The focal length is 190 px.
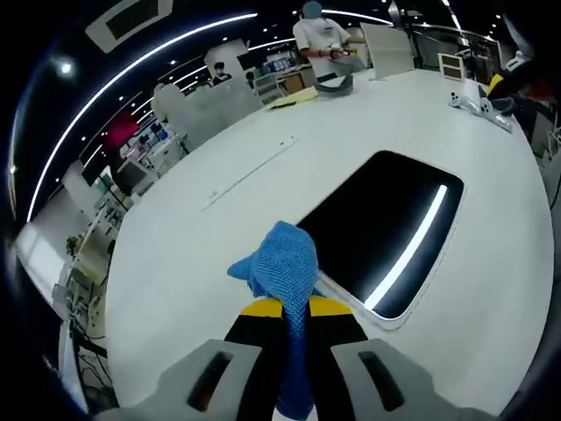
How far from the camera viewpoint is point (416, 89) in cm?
50.6

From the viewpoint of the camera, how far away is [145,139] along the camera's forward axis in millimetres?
4313

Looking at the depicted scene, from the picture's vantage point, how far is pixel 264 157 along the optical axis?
1.366ft

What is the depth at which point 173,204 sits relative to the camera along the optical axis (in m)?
0.446

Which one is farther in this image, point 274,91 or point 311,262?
point 274,91

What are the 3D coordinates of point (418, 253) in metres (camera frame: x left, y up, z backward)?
(-0.127, -0.039, -0.151)

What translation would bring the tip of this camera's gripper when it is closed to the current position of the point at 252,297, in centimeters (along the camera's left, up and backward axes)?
(4.2, -4.3, -6.7)

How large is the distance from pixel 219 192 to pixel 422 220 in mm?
371

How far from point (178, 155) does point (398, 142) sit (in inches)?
100.45

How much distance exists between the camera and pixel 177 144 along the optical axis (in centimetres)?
204.8

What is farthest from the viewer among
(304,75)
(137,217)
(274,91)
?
(304,75)

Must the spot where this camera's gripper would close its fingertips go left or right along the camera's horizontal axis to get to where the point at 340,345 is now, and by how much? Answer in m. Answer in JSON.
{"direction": "right", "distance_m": 0.021}

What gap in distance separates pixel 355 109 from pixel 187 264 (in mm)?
575

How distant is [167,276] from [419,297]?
0.363 metres

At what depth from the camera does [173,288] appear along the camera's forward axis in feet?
0.784

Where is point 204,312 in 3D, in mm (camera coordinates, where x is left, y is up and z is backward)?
(111, -125, -194)

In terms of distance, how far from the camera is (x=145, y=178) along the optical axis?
150.7cm

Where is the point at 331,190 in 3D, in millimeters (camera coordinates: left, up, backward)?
(-58, 35, -263)

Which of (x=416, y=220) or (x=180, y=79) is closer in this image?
(x=416, y=220)

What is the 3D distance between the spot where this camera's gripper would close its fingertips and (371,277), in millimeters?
85

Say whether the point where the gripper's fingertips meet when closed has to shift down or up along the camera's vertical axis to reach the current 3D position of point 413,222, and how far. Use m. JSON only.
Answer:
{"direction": "up", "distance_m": 0.042}

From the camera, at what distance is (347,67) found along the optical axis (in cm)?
110.3

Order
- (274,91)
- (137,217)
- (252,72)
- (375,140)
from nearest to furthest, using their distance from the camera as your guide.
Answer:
(375,140), (137,217), (274,91), (252,72)

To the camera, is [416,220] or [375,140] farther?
[375,140]

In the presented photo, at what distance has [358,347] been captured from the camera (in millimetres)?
54

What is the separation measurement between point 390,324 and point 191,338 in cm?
22.8

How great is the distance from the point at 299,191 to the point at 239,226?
0.353 ft
